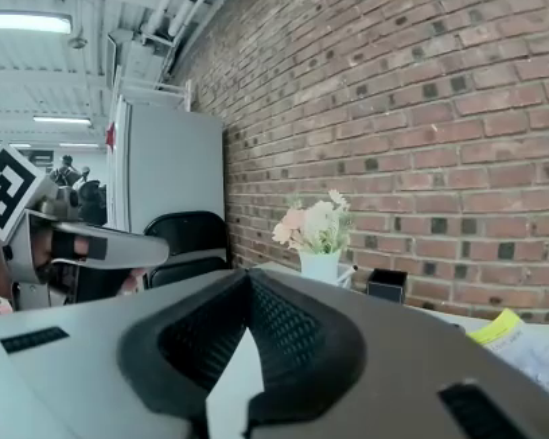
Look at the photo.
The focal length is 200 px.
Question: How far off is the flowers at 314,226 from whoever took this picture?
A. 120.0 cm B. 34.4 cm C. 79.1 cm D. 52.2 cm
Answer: B. 34.4 cm

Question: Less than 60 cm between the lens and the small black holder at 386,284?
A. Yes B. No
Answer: A. Yes

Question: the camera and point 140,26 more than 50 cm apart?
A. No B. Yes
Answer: B. Yes

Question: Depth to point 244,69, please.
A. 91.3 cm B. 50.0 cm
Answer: A. 91.3 cm

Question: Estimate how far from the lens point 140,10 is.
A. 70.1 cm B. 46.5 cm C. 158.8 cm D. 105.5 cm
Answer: D. 105.5 cm

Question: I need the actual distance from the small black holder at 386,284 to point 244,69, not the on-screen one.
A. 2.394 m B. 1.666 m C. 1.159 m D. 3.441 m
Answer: C. 1.159 m

